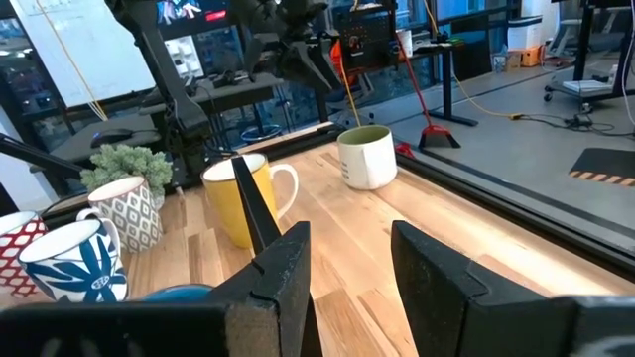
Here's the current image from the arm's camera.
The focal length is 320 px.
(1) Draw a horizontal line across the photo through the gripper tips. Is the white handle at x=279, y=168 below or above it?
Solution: Above
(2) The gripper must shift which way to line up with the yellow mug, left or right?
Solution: Left
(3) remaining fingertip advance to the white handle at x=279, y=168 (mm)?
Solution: Approx. 345 mm
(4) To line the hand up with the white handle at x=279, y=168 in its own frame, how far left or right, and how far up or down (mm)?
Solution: Left by 76 mm; down by 93 mm
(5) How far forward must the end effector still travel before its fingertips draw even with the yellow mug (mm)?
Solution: Approx. 327 mm
